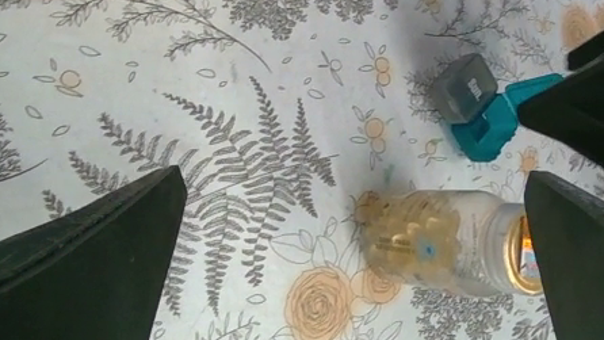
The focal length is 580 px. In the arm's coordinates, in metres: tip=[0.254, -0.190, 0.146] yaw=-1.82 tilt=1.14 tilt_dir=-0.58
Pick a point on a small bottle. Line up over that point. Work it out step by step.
Small bottle: at (447, 240)
Going straight down, the gripper lands at: (178, 192)
Offset right in the image ≈ 0.102 m
Offset up in the image ≈ -0.021 m
Image right, in the arm's axes = (cos(yaw), sin(yaw)) = (cos(-1.82), sin(-1.82)) = (-0.247, -0.969)
Image up, in the arm's axes = (-sin(yaw), cos(yaw)) = (0.969, -0.247)
Move = offset right · image right + offset up · image up = 0.102 · (-0.247, -0.969) + (-0.021) · (0.969, -0.247) = (-0.046, -0.094) m
Goal = tip + move = (0.254, -0.190) + (-0.046, -0.094) = (0.208, -0.284) m
Distance to move = √((-0.046)² + (-0.094)²) = 0.105 m
Lined up before the move (within 0.02 m)? 0.105 ≥ 0.02, so no
